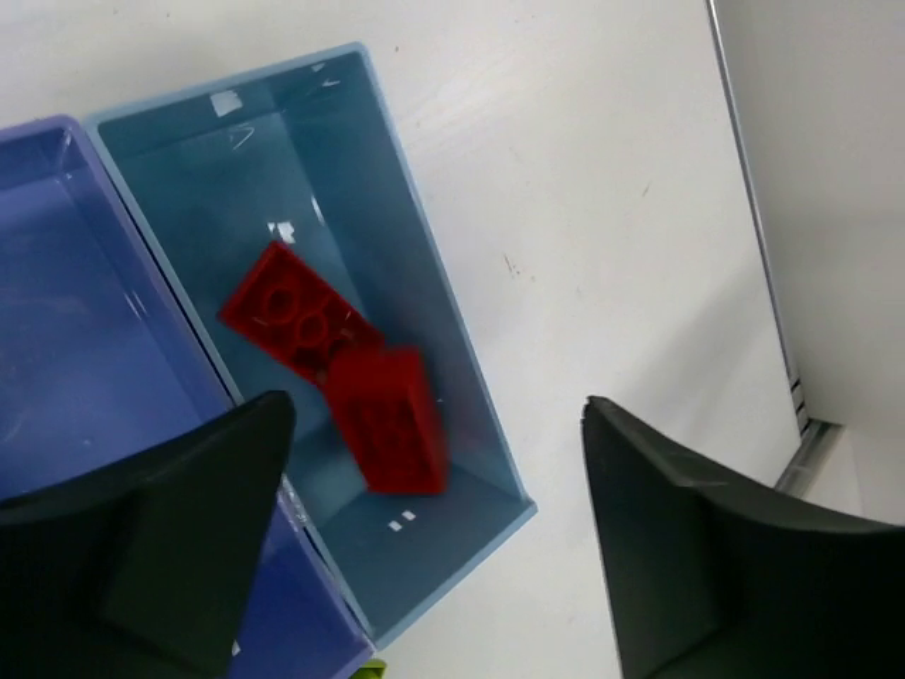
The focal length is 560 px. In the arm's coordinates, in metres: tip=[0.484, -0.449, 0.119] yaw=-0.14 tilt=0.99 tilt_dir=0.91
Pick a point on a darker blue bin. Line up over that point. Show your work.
Darker blue bin: at (78, 340)
Spot straight below the gripper: (336, 382)
Gap right in the picture: about -0.075 m
Gap up in the picture: about 0.016 m
Picture right, in the arm's axes = (cos(yaw), sin(yaw)) = (cos(-0.14), sin(-0.14)) = (0.990, -0.140)
Picture up, in the arm's axes = (-sin(yaw), cos(yaw)) = (0.140, 0.990)
Move = gap right * picture right + gap up * picture up = -0.075 * (0.990, -0.140) + 0.016 * (0.140, 0.990) = (-0.072, 0.026) m
Goal = tip + move = (0.484, -0.449) + (-0.072, 0.026) = (0.412, -0.423) m
Length of the move = sqrt((-0.072)^2 + 0.026^2) = 0.077 m
Lined up before the move (within 0.02 m)? 0.077 >= 0.02, so no
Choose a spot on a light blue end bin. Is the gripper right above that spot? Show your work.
Light blue end bin: at (426, 304)
Spot straight below the gripper: (336, 382)
Gap right in the picture: about 0.024 m
Gap up in the picture: about 0.028 m
Picture right, in the arm's axes = (cos(yaw), sin(yaw)) = (cos(-0.14), sin(-0.14)) = (0.990, -0.140)
Picture up, in the arm's axes = (-sin(yaw), cos(yaw)) = (0.140, 0.990)
Move = gap right * picture right + gap up * picture up = 0.024 * (0.990, -0.140) + 0.028 * (0.140, 0.990) = (0.028, 0.024) m
Goal = tip + move = (0.484, -0.449) + (0.028, 0.024) = (0.512, -0.425) m
Length of the move = sqrt(0.028^2 + 0.024^2) = 0.037 m
Lined up (within 0.02 m)? 0.037 >= 0.02, so no
